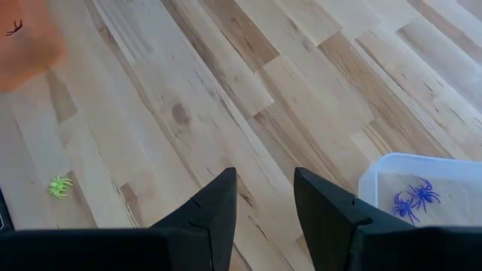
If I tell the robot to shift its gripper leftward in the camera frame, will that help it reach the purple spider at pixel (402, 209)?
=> no
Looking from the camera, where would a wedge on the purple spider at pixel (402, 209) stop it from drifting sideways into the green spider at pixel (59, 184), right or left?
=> left
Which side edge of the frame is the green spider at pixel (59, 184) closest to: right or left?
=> left
